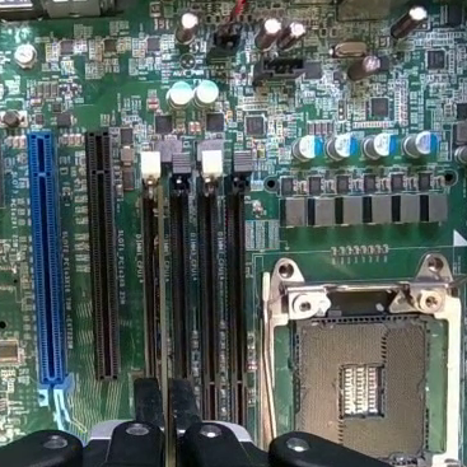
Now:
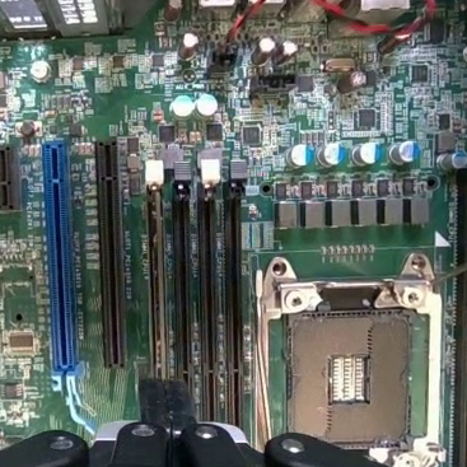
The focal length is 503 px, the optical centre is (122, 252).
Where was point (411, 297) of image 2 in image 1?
[429, 301]
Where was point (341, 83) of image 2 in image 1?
[352, 69]
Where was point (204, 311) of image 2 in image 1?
[204, 317]
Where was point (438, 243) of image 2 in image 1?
[457, 243]
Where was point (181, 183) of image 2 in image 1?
[179, 177]
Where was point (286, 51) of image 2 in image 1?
[294, 33]
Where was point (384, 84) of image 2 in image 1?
[398, 71]
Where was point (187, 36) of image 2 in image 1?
[186, 16]
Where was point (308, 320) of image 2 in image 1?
[317, 326]
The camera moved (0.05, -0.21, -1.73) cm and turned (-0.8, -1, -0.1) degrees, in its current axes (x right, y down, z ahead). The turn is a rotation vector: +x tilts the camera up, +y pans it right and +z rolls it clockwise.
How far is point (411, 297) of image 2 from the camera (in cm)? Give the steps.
Match in image 1: (429, 301)
Lens distortion: small
Without the rotation = (429, 301) rotated by (0.8, 1, 0.1) degrees = (441, 295)
Disparity in x = 441 - 411 = 30 px
Pixels from centre = 441 - 122 = 319 px
Depth = (focal length · move right - pixels from centre · move ahead) / disparity = (503 · 0.05 - 319 · (-1.73)) / 30 = (25.15 - (-551.87)) / 30 = 577.02 / 30 = 19.2 cm
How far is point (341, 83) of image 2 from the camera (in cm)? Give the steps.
Match in image 1: (352, 69)
Lens distortion: small
Without the rotation = (352, 69) rotated by (0.8, 1, 0.1) degrees = (364, 60)
Disparity in x = 364 - 341 = 23 px
Pixels from centre = 364 - 122 = 242 px
Depth = (focal length · move right - pixels from centre · move ahead) / disparity = (503 · 0.05 - 242 · (-1.73)) / 23 = (25.15 - (-418.66)) / 23 = 443.81 / 23 = 19.3 cm
